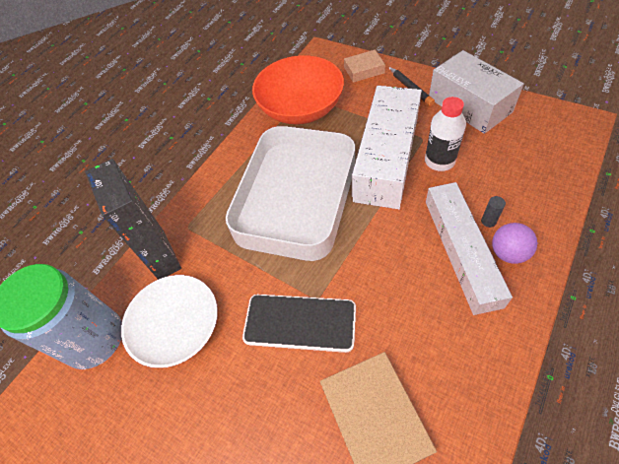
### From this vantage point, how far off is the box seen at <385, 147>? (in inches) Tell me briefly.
About 26.2 inches.

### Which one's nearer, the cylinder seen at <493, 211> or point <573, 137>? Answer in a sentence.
That would be the cylinder seen at <493, 211>.

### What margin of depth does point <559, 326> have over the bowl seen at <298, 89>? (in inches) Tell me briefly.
Just about 18.8 inches.

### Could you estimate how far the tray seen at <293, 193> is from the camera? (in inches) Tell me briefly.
28.3 inches.

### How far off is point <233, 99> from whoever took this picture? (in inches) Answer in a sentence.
Its depth is about 80.9 inches.

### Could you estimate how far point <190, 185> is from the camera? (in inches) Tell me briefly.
Depth: 29.7 inches.

